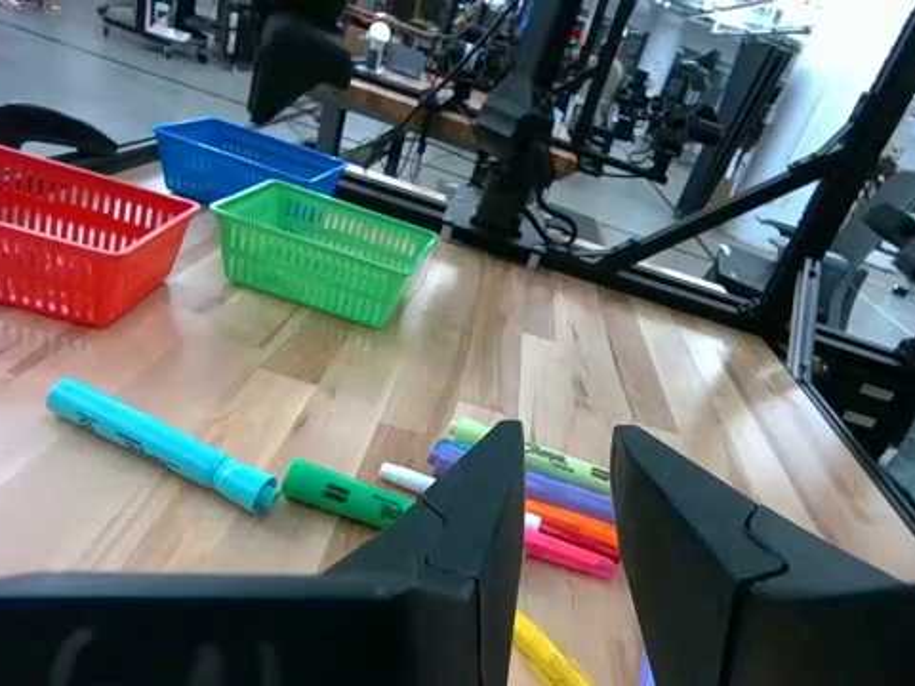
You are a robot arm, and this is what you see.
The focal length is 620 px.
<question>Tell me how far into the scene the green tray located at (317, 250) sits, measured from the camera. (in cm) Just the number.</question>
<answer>45.2</answer>
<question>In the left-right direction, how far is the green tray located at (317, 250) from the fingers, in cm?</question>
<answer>16.2 to the left</answer>
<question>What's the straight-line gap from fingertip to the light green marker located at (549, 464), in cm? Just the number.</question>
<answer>26.7</answer>
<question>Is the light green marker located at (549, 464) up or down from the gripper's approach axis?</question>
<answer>down</answer>
